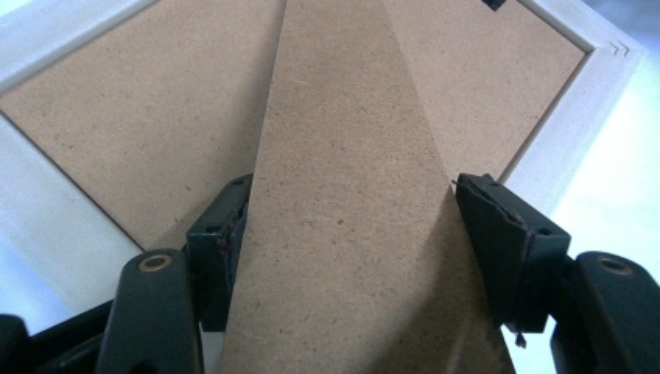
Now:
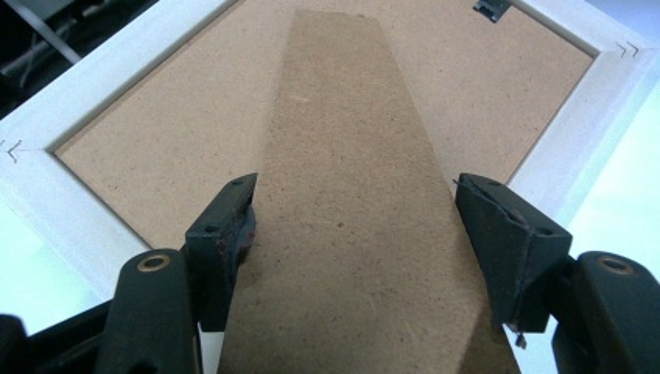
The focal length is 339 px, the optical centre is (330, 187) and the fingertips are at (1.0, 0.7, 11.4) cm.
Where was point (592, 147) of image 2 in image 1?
[592, 137]
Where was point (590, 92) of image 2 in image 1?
[587, 85]
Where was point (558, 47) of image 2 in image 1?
[555, 40]
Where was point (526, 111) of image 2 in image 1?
[527, 99]
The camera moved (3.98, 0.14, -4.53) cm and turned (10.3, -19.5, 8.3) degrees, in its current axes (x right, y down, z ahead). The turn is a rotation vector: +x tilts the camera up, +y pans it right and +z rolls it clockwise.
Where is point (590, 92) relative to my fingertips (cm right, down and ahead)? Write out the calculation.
Same point in image 1: (587, 85)
Lens distortion: small
Corrected for the turn = (587, 85) rotated by (-10.3, 19.5, -8.3) degrees = (792, 63)
Shift in x = 792 − 590 = 202 px
Pixels from centre = 792 − 330 = 462 px
Depth = (focal length × move right − pixels from centre × move ahead) ÷ shift = (339 × 3.98 − 462 × (-4.53)) ÷ 202 = (1349.22 − (-2092.86)) ÷ 202 = 3442.08 ÷ 202 = 17.0 cm
Right of the camera ≈ 13.2 cm
Down from the camera ≈ -4.8 cm
From the fingertips = (right, down, depth) − fingertips = (13.2, -4.8, 17.0) − (1.0, 0.7, 11.4) = (12.2, -5.5, 5.6) cm
Between the fingers? no
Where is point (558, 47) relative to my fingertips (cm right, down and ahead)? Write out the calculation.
Same point in image 1: (555, 40)
Lens distortion: small
Corrected for the turn = (555, 40) rotated by (-10.3, 19.5, -8.3) degrees = (717, 24)
Shift in x = 717 − 558 = 159 px
Pixels from centre = 717 − 330 = 387 px
Depth = (focal length × move right − pixels from centre × move ahead) ÷ shift = (339 × 3.98 − 387 × (-4.53)) ÷ 159 = (1349.22 − (-1753.11)) ÷ 159 = 3102.33 ÷ 159 = 19.5 cm
Right of the camera ≈ 13.3 cm
Down from the camera ≈ -8.1 cm
From the fingertips = (right, down, depth) − fingertips = (13.3, -8.1, 19.5) − (1.0, 0.7, 11.4) = (12.3, -8.8, 8.1) cm
Between the fingers? no
